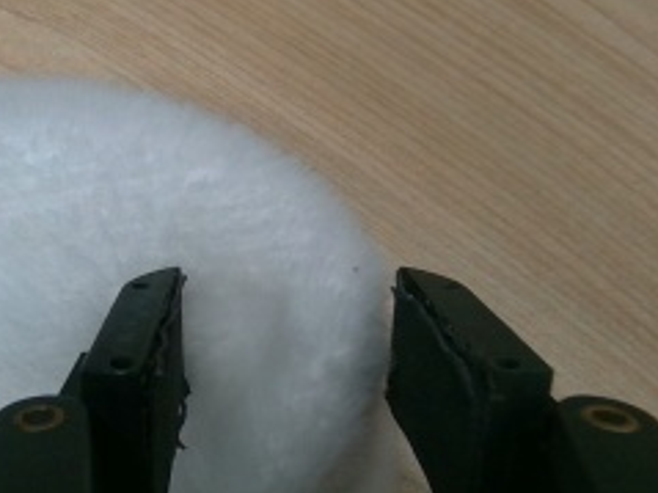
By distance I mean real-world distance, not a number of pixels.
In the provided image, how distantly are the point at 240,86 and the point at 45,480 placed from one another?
0.107 metres

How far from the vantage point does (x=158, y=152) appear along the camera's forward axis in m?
0.109

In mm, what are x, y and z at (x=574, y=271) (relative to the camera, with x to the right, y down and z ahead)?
(53, 6, 140)

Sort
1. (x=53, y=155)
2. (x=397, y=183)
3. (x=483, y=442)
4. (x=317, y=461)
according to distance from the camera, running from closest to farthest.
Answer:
(x=483, y=442) → (x=317, y=461) → (x=53, y=155) → (x=397, y=183)

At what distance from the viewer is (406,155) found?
14.2cm

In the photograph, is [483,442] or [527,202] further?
[527,202]

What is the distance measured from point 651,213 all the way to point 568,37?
0.046 metres

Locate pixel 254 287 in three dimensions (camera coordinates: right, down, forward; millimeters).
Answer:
(-13, 7, 101)

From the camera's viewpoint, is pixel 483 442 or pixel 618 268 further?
pixel 618 268

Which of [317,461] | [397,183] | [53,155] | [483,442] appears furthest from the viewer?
[397,183]

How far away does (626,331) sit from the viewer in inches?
5.41

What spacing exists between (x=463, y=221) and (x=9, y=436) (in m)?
0.106

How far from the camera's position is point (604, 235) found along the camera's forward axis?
143mm

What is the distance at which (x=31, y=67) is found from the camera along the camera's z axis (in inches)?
5.39

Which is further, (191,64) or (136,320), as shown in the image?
(191,64)

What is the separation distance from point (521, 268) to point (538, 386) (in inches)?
2.81

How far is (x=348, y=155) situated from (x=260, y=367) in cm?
6.2

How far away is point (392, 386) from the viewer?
0.322ft

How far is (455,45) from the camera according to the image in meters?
0.150

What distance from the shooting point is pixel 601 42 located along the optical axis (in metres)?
0.155

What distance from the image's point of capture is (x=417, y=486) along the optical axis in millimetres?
123

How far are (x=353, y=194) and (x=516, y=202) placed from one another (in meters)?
0.036

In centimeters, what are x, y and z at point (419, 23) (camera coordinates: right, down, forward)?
(2.1, -5.3, 15.1)
